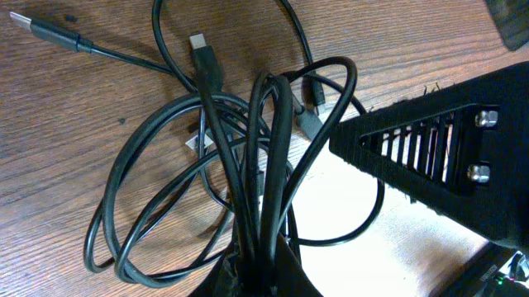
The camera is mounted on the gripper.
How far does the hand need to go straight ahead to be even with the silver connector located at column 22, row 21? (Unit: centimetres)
The silver connector located at column 22, row 21 lies ahead of the gripper tips, along the gripper axis, by 5cm.
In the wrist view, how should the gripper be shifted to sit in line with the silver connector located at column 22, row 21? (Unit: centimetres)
Depth aside, aligning with the silver connector located at column 22, row 21 needs a move of 10cm left and 7cm up.
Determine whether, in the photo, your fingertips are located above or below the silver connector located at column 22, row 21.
In the photo, the fingertips are below the silver connector located at column 22, row 21.
